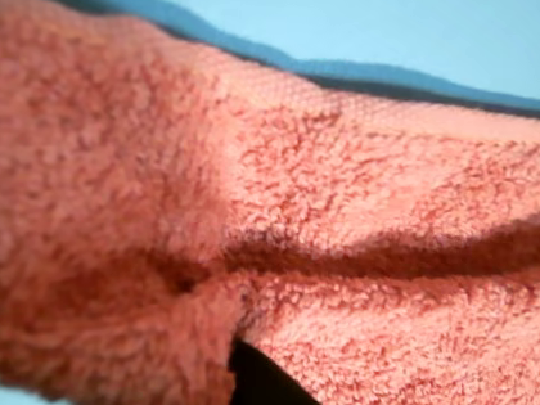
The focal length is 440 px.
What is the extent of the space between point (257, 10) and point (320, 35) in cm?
1.2

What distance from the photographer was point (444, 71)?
0.091m

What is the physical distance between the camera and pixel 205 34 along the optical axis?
0.073m

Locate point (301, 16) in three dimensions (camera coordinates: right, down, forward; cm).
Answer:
(0.5, -3.1, 7.7)

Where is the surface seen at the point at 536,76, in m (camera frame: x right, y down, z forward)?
(0.055, -0.026, 0.099)

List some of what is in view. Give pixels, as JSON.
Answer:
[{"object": "blanket", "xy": [306, 253]}]

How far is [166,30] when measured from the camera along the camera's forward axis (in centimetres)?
7.1

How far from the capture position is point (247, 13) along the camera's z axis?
0.074 metres

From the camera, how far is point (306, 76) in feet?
0.267

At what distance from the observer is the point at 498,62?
0.094 metres

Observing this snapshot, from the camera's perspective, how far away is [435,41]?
88 mm

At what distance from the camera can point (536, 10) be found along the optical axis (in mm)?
94
